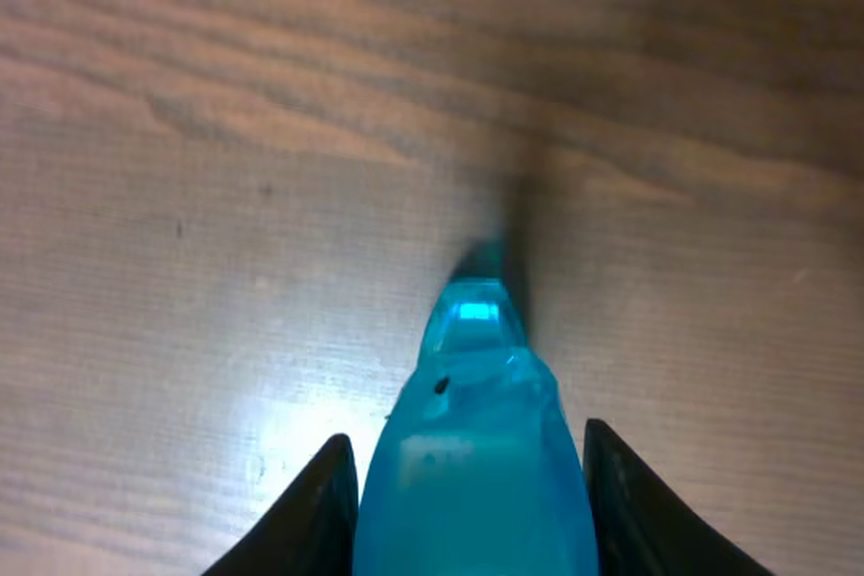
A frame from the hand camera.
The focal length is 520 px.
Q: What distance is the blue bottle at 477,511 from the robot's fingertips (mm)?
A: 25 millimetres from the fingertips.
